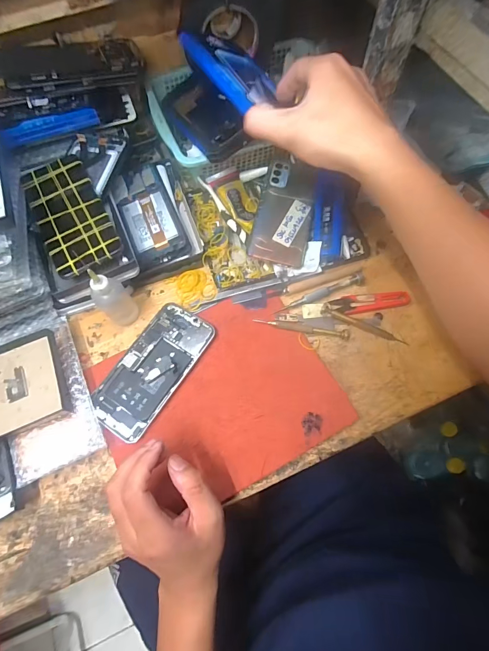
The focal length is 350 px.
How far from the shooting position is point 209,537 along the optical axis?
29.6cm

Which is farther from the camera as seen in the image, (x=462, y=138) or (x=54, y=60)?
(x=462, y=138)

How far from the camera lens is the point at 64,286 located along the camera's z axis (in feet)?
1.29

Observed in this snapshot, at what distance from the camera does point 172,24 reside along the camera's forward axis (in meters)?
0.46

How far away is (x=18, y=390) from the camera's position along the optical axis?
37.4 centimetres

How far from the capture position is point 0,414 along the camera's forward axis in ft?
1.19

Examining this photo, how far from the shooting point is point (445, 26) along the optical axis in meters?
0.30

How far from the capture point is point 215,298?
0.44 meters

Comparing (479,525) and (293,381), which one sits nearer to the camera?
(293,381)

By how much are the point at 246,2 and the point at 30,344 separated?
0.51 m

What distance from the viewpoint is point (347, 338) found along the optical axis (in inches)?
16.12

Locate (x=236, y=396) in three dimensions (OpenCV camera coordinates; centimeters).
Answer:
(-0.9, 8.1, 39.5)

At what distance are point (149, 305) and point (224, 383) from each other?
5.77 inches

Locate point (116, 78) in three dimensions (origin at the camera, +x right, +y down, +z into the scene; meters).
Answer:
(-0.157, -0.302, 0.424)

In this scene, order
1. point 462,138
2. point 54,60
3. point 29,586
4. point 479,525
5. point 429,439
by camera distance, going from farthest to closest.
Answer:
point 429,439
point 479,525
point 462,138
point 54,60
point 29,586

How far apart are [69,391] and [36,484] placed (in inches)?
4.00

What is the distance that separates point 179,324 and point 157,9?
0.40 meters

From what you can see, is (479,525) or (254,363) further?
(479,525)

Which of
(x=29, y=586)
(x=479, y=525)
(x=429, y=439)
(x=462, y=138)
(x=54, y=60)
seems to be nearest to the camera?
(x=29, y=586)

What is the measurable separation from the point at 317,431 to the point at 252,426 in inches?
2.77

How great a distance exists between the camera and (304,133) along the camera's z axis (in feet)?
0.90

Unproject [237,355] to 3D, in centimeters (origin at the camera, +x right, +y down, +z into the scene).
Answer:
(-0.8, 3.6, 41.0)

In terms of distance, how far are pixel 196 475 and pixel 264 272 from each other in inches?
10.17
